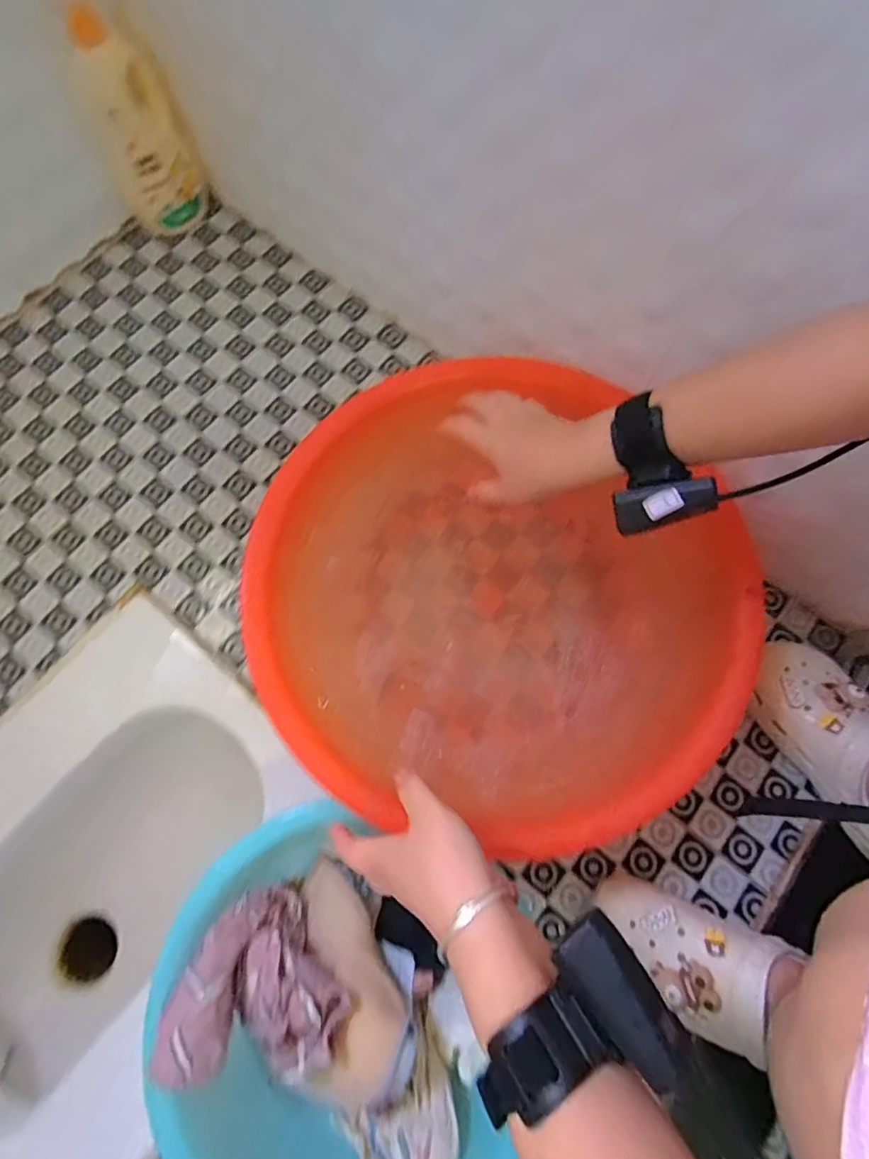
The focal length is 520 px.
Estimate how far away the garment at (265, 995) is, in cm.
39.3
